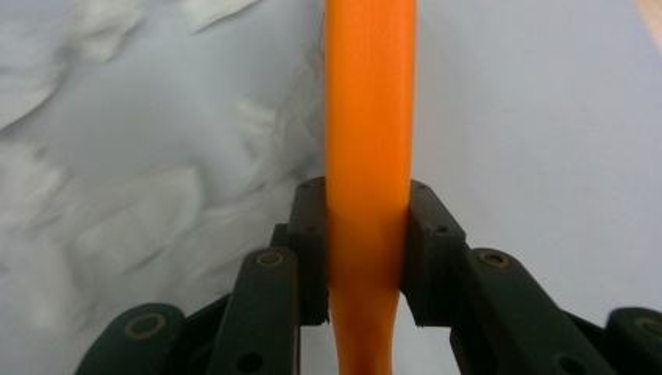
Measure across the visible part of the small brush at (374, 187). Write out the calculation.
Physical size: about 2.2 cm
Edges: (325, 187), (409, 187)
Apparent size = 409 - 325 = 84 px
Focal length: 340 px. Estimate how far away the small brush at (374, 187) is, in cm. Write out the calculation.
Depth = focal length * physical size / apparent size = 340 * 2.2 / 84 = 8.9 cm
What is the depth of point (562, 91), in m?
0.177
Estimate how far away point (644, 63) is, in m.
0.184
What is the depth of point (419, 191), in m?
0.099
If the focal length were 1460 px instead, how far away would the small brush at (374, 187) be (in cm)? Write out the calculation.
Depth = focal length * physical size / apparent size = 1460 * 2.2 / 84 = 38.2 cm
